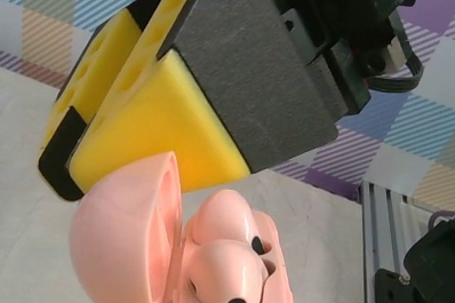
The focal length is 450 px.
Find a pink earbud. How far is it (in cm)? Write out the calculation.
Position in the image: (225, 272)
Edges: (186, 269), (262, 290)
Span in pixels = sqrt((262 - 186)**2 + (290 - 269)**2) = 79 px
Actual span ~ 1.3 cm
Depth = focal length * actual span / span in pixels = 450 * 1.3 / 79 = 7.4 cm
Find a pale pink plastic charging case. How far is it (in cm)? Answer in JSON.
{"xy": [129, 247], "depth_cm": 7.2}
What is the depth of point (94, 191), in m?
0.081
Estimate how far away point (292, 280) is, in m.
0.519
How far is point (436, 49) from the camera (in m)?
0.618
